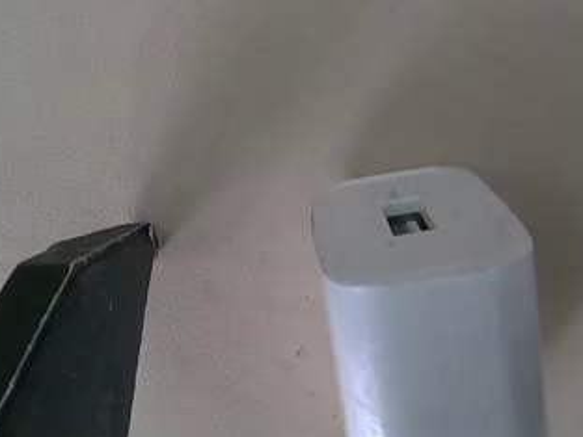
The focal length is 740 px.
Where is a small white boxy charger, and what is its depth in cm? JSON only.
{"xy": [427, 259], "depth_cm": 8.1}
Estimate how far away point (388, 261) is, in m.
0.081
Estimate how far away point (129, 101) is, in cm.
10.3
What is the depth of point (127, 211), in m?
0.108
